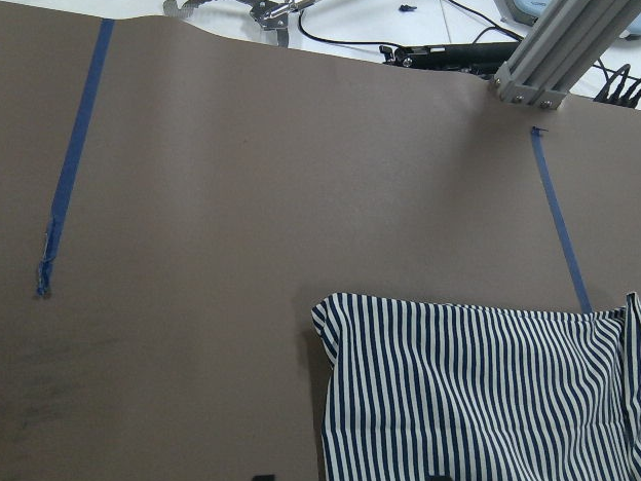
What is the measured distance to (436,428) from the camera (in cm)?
30.4

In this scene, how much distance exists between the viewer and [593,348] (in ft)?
1.189

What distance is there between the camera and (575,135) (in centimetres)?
48.5

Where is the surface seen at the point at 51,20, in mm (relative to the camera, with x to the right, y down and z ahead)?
(-224, -184, 396)

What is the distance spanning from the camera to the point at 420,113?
44.7cm

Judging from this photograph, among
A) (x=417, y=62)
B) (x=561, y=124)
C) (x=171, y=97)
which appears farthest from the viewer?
(x=417, y=62)

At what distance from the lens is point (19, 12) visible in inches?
15.40

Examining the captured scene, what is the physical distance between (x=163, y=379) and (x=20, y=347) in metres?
0.084

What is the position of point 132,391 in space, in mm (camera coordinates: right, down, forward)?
(-111, 88, 279)

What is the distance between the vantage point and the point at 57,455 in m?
0.255

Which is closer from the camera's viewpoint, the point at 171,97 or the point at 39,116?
the point at 39,116

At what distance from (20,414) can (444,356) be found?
0.260 m

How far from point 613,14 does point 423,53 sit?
211 mm

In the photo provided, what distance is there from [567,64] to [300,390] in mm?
375

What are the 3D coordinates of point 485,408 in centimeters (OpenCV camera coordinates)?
(11.1, 11.3, 32.1)

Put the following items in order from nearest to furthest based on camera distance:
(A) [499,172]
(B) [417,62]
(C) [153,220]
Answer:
(C) [153,220], (A) [499,172], (B) [417,62]

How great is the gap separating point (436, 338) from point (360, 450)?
3.56 inches

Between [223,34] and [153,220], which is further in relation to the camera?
[223,34]

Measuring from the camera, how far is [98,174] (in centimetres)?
34.0

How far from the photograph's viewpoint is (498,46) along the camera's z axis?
1.924ft

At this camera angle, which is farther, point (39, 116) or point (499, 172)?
point (499, 172)

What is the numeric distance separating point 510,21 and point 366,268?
1.942ft

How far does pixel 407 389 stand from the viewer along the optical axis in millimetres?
311
